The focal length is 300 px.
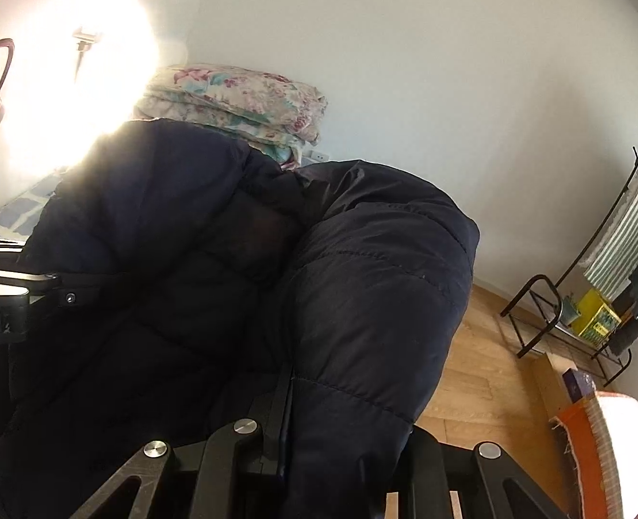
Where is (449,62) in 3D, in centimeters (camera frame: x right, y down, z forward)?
(56.5, -87.6, 103.2)

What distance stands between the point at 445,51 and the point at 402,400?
142.8 centimetres

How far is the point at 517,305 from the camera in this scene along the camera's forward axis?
5.144ft

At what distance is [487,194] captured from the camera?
53.77 inches

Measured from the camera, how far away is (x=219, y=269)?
177mm

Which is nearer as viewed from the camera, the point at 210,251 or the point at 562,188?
the point at 210,251

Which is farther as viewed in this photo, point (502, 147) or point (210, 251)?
point (502, 147)

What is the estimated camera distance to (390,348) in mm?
97

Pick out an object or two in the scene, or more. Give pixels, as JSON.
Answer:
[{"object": "lamp", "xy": [86, 41]}]

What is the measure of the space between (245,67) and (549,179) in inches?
62.14

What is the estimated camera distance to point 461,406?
2.880 ft

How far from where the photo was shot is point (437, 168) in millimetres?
1333

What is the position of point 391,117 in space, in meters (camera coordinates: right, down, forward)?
(0.321, -0.638, 1.223)

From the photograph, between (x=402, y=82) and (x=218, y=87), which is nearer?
(x=218, y=87)

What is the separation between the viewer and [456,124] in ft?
3.924

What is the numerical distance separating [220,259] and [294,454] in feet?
0.422

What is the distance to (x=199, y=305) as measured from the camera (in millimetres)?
165

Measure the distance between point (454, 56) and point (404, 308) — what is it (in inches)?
55.29
